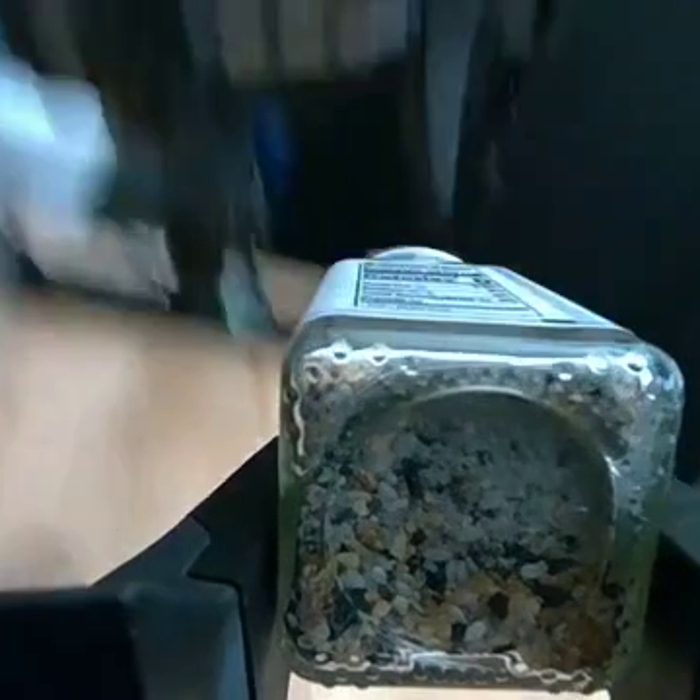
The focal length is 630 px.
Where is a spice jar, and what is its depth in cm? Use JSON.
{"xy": [479, 409], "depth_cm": 6.6}
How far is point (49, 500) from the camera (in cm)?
37.3
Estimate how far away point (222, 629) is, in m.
0.05
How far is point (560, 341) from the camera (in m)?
0.07
